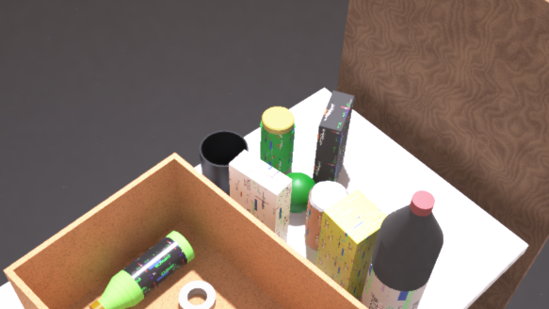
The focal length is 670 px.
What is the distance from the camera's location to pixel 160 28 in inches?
113.83

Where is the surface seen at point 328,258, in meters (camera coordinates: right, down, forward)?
(0.083, 0.161, 1.028)

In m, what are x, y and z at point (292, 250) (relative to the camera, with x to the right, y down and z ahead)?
(0.026, 0.136, 0.947)

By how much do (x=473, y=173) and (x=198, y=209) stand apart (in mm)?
540

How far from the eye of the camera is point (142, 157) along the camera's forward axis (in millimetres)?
2415

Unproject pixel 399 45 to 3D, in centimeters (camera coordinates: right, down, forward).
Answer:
(23.7, -20.5, 125.6)

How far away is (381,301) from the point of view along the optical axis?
3.161 ft

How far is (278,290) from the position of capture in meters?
1.049

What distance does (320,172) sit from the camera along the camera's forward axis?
118.1cm

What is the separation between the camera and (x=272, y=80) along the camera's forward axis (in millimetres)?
2704

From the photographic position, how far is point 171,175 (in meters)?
1.074

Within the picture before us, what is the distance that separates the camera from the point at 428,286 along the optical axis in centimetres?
110.7

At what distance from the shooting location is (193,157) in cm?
242.3

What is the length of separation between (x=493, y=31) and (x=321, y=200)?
39.0cm
